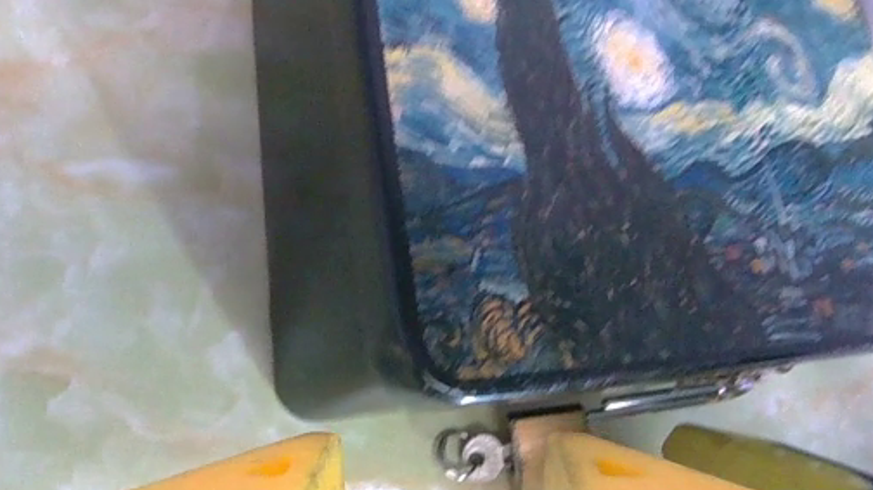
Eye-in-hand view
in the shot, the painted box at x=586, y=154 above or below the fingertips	Above.
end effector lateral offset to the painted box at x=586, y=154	36 millimeters right.
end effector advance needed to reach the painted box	92 millimeters.
